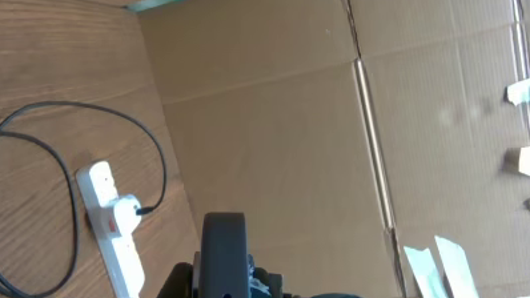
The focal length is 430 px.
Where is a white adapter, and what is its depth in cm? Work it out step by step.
Pixel: (112, 209)
Endpoints: (98, 163), (141, 289)
Span in the image = sqrt((141 - 98)^2 + (289 - 163)^2) = 133 px
Real span ≈ 20.4 cm
Depth = focal length * real span / span in the image = 430 * 20.4 / 133 = 66.0 cm
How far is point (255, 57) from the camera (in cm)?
93.0
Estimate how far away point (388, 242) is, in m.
0.946
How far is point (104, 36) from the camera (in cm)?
78.7
